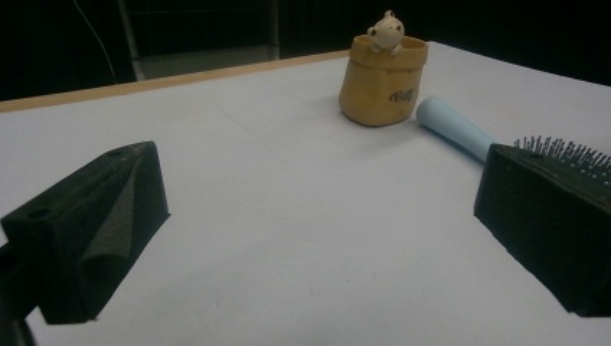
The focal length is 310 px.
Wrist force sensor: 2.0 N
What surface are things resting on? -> A white tabletop
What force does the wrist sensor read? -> 2.0 N
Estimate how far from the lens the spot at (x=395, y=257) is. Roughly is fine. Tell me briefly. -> 0.27 m.
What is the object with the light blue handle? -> It is a hairbrush with dark bristles.
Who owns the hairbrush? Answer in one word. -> Unknown
